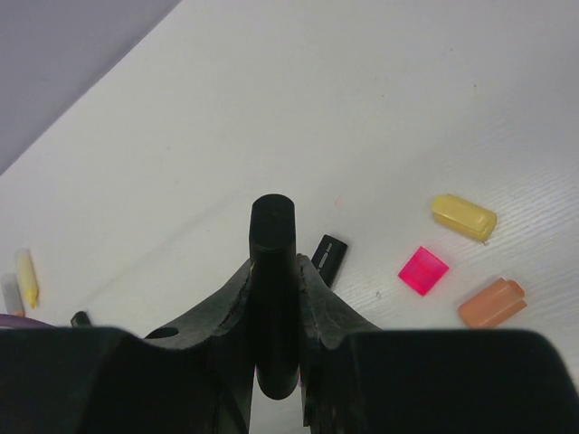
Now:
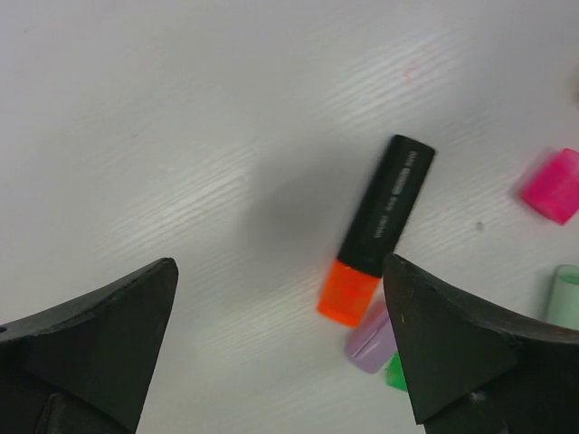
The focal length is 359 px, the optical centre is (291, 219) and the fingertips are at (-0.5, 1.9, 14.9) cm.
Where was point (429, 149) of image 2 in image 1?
[341, 244]
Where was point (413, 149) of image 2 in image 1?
[331, 242]
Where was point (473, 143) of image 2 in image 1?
[371, 242]
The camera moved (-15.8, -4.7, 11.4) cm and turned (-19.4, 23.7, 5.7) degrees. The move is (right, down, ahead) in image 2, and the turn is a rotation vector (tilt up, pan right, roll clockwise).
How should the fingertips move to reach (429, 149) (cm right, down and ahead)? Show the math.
In image 1: (341, 244)
Lens distortion: small
Without the rotation = (341, 244) rotated by (19.4, -23.7, -5.7) degrees = (183, 120)
Shift in x = 183 - 429 = -246 px
Pixels from centre = 183 - 291 = -108 px
Depth = (focal length × move right - pixels from centre × move ahead) / shift = (359 × (-15.8) - (-108) × 11.4) / (-246) = (-5672.2 - (-1231.2)) / (-246) = -4441 / (-246) = 18.1 cm
Right of the camera = (x - centre x) × depth / focal length = (429 - 291) × 18.1 / 359 = 7.0 cm
Down from the camera = (y - centre y) × depth / focal length = (149 - 219) × 18.1 / 359 = -3.5 cm
From the fingertips = (right, down, depth) - fingertips = (7.0, -3.5, 18.1) - (-0.5, 1.9, 14.9) = (7.5, -5.4, 3.2) cm
If I closed now, would that point be between the fingertips? no
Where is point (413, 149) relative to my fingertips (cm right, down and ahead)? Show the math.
In image 1: (331, 242)
Lens distortion: small
Without the rotation = (331, 242) rotated by (19.4, -23.7, -5.7) degrees = (172, 118)
Shift in x = 172 - 413 = -241 px
Pixels from centre = 172 - 291 = -119 px
Depth = (focal length × move right - pixels from centre × move ahead) / shift = (359 × (-15.8) - (-119) × 11.4) / (-241) = (-5672.2 - (-1356.6)) / (-241) = -4315.6 / (-241) = 17.9 cm
Right of the camera = (x - centre x) × depth / focal length = (413 - 291) × 17.9 / 359 = 6.1 cm
Down from the camera = (y - centre y) × depth / focal length = (149 - 219) × 17.9 / 359 = -3.5 cm
From the fingertips = (right, down, depth) - fingertips = (6.1, -3.5, 17.9) - (-0.5, 1.9, 14.9) = (6.6, -5.4, 3.0) cm
If I closed now, would that point be between the fingertips? no
